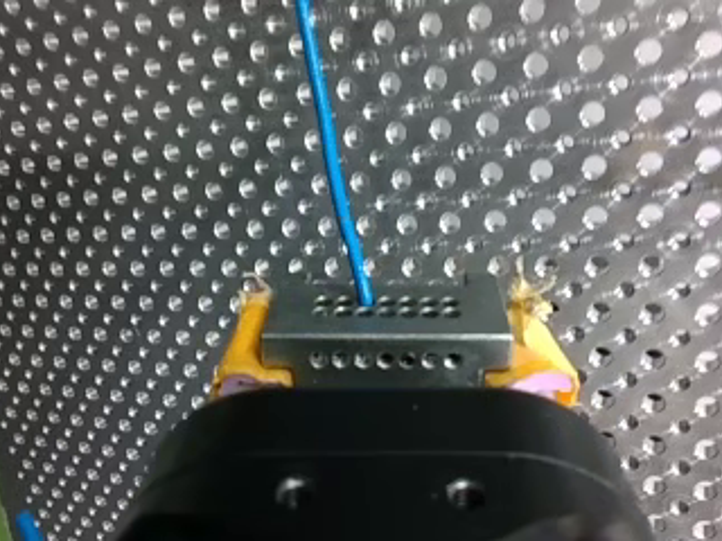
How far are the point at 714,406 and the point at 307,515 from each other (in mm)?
251

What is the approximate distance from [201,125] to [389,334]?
24.1cm

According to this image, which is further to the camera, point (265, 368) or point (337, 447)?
point (265, 368)

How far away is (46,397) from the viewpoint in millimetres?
444

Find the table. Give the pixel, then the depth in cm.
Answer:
[698, 170], 24.6 cm

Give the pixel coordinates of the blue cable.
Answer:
[330,147]

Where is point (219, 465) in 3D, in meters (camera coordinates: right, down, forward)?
(-0.016, 0.022, 0.077)

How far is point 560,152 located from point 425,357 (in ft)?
0.564

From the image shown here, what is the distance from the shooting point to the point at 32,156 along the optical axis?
38.0 centimetres

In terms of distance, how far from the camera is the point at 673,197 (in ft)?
0.827

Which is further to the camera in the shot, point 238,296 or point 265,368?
point 238,296

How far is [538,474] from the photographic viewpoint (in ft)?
0.243

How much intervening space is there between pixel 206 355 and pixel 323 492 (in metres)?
0.314

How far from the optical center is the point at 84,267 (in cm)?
39.6

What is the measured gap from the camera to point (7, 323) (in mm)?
435

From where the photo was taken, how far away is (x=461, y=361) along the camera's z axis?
118 millimetres

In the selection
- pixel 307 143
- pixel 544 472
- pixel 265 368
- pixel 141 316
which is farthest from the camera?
pixel 141 316

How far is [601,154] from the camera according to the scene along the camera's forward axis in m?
0.258

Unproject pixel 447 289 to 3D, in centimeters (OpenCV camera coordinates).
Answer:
(1.7, 0.4, 12.9)

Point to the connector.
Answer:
[382, 327]
